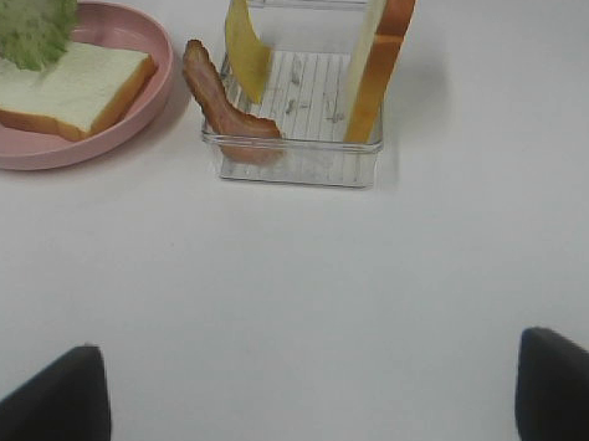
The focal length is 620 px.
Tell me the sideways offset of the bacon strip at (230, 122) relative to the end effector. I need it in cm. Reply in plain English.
The arm's lateral step to align the jaws with the bacon strip at (230, 122) is 4.6 cm to the left.

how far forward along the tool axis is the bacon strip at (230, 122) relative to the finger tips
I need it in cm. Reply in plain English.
The approach-axis offset between the TCP and the bacon strip at (230, 122) is 35.5 cm.

